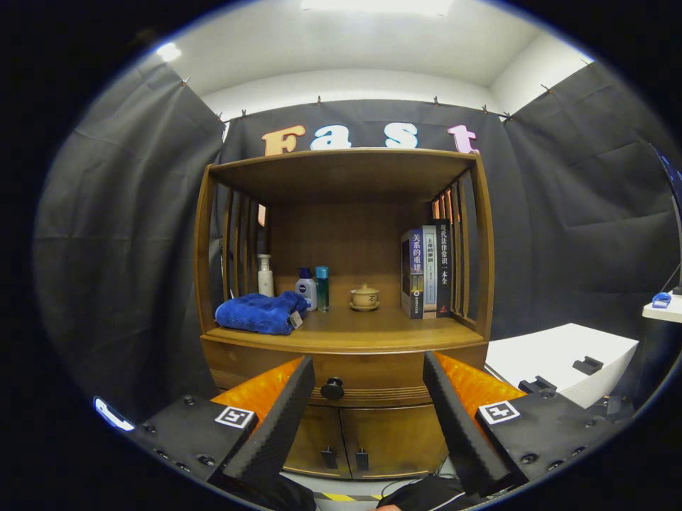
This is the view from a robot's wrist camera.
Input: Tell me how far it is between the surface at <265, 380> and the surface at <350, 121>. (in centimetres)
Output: 143.2 centimetres
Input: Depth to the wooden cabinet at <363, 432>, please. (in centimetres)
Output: 34.5 centimetres
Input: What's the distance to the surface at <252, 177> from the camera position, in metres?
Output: 0.491 metres
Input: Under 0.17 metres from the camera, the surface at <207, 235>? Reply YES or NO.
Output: NO
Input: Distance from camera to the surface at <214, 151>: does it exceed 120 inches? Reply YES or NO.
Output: NO
